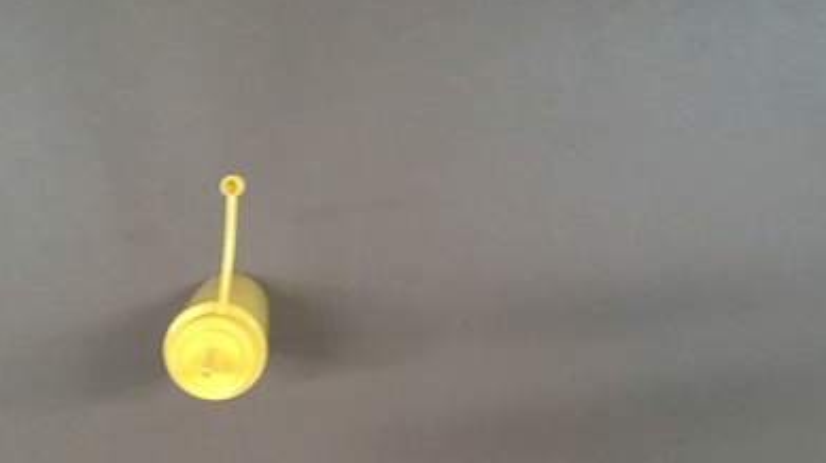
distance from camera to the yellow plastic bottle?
It's about 14.7 inches away.
